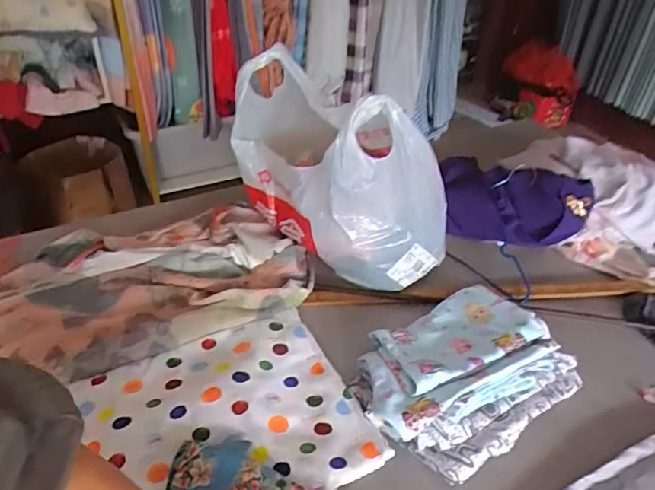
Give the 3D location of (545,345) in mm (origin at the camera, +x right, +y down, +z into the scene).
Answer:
(259, 119, 614)

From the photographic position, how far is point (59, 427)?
1.053 ft

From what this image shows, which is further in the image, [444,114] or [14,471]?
[444,114]

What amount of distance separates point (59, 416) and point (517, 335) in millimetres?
492

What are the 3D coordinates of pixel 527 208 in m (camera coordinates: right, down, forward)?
(0.325, -0.059, 0.841)

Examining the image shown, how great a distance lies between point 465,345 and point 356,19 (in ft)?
5.645

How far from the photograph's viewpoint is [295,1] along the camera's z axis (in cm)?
185.4

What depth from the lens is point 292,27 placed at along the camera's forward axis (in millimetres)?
1938

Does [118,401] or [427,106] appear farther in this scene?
[427,106]

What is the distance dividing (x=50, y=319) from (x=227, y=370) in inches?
10.11

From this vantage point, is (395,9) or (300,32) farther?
(395,9)

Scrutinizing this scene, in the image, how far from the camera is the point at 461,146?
140.0cm

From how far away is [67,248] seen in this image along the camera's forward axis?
804 mm

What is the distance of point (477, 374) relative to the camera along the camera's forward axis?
578mm

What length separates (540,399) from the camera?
0.587m

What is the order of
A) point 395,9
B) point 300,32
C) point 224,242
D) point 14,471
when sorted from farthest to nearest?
point 395,9 → point 300,32 → point 224,242 → point 14,471

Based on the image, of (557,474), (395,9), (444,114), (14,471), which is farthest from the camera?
(444,114)

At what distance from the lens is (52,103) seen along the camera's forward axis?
185.7 cm

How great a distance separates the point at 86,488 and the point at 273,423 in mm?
272

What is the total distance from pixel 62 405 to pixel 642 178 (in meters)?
0.916

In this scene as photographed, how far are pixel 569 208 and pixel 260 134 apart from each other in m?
0.496

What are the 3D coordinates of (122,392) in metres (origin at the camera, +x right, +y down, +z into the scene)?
(-0.236, 0.169, 0.594)

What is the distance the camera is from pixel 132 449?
0.539 meters
